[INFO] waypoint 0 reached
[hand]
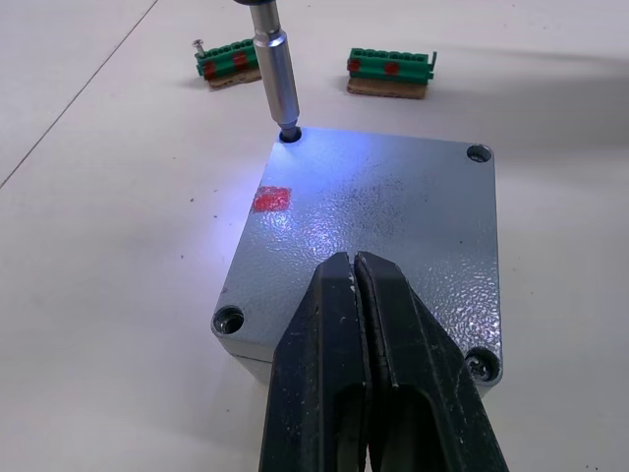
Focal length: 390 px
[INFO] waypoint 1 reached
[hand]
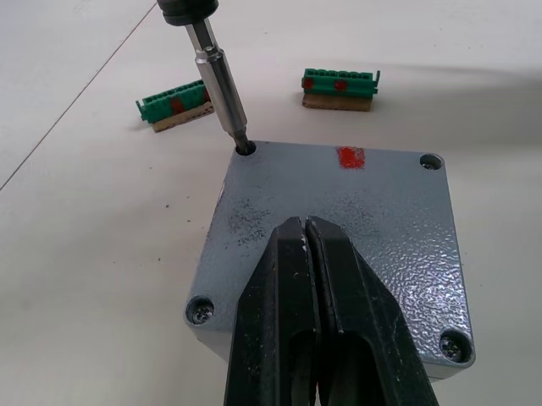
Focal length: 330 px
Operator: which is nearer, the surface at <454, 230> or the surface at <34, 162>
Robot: the surface at <454, 230>
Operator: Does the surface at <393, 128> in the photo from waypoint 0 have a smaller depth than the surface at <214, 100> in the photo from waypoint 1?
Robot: no
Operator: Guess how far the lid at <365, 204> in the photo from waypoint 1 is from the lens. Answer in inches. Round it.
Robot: 4 inches
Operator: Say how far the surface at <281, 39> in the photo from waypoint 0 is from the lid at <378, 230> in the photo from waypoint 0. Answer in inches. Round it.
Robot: 2 inches
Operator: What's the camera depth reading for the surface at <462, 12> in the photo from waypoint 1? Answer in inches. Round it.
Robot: 10 inches
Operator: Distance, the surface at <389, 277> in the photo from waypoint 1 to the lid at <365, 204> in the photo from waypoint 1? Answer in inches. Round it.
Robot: 1 inch
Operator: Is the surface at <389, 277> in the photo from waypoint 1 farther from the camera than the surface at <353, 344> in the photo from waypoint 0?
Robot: yes
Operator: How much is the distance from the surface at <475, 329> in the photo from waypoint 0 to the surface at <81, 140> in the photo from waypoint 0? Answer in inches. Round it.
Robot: 8 inches
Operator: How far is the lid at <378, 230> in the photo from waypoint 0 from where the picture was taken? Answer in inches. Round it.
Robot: 4 inches
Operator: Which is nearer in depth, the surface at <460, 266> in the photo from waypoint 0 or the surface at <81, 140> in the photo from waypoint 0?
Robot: the surface at <460, 266> in the photo from waypoint 0
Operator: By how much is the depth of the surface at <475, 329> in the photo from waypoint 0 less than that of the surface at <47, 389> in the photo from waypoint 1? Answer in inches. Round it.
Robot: 1 inch
